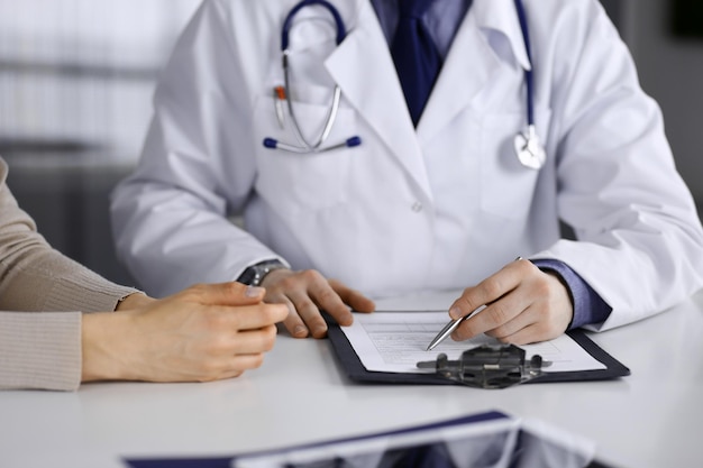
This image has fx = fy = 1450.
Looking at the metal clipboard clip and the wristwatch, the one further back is the wristwatch.
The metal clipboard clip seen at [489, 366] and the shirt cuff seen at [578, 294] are 0.21 meters apart.
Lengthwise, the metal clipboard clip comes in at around 0.10 meters.
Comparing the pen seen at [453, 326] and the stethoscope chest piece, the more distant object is the stethoscope chest piece.
